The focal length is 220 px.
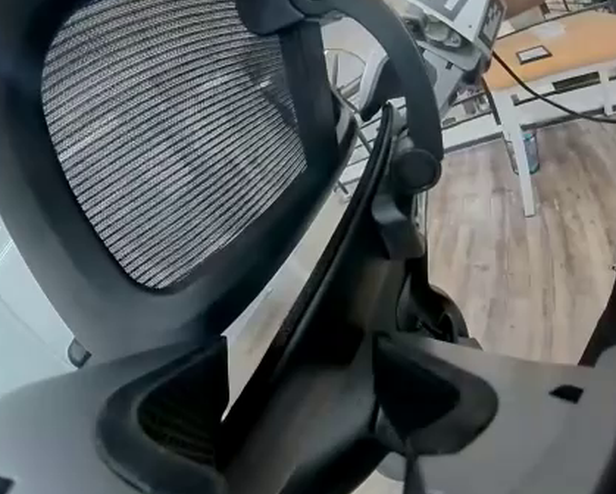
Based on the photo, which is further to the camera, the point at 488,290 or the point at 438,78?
the point at 488,290

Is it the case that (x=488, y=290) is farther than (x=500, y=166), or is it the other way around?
(x=500, y=166)

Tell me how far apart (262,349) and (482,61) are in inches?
73.66

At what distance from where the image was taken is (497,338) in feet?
2.260

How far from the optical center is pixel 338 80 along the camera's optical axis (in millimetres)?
1558

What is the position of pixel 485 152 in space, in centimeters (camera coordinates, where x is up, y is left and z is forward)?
(70.0, -136.5, 133.3)

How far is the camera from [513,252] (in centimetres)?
83.0

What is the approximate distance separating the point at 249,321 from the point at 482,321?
5.940ft

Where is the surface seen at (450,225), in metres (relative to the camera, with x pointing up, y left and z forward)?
(0.117, -0.860, 1.200)

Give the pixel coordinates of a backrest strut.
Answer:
[337, 263]

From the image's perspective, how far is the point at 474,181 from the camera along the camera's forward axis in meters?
1.263

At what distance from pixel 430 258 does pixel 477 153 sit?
103.0 centimetres

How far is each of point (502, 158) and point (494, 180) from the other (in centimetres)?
25.6

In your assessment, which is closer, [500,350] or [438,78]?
[438,78]

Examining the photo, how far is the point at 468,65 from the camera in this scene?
14.6 centimetres

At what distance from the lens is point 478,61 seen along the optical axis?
0.140m

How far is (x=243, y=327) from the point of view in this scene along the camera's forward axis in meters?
1.996

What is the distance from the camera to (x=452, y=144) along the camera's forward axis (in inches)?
62.18
